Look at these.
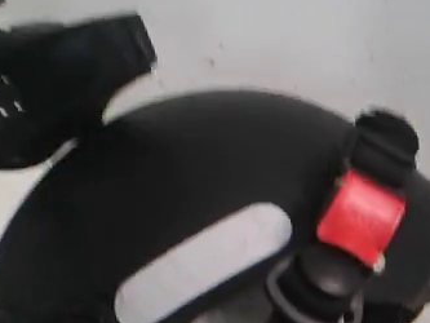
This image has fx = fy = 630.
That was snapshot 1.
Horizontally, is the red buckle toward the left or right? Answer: Right
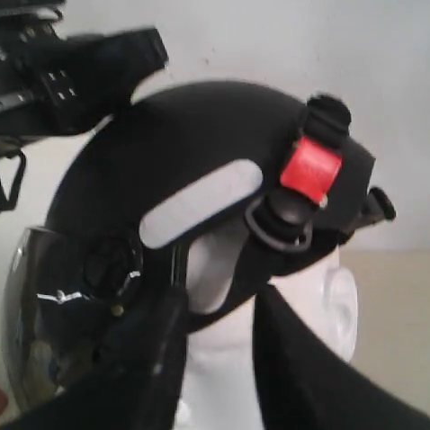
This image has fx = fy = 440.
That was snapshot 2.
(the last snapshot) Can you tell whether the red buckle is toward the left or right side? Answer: Right
